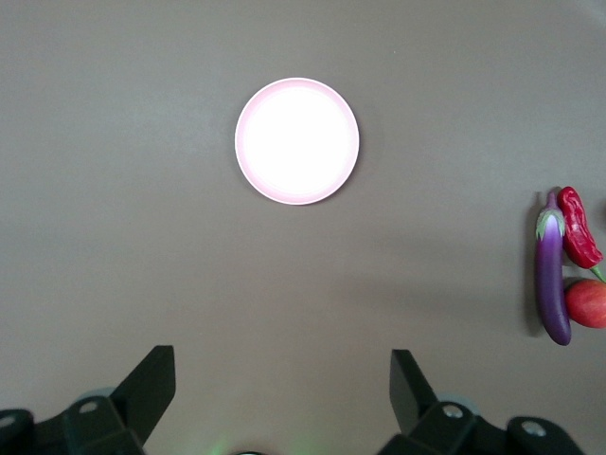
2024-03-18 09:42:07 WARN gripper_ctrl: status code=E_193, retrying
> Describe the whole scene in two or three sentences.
A plain grey surface is seen from above, with a round white disc edged in pale pink near the top centre. At the right edge, a purple eggplant, a red chili and a round red item lie close together. Two black gripper fingers reach in from the bottom.
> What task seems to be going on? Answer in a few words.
Probably sorting or moving toy produce
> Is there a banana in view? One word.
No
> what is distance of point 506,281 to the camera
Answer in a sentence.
It's about 0.63 m away.
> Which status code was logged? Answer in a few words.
E_193
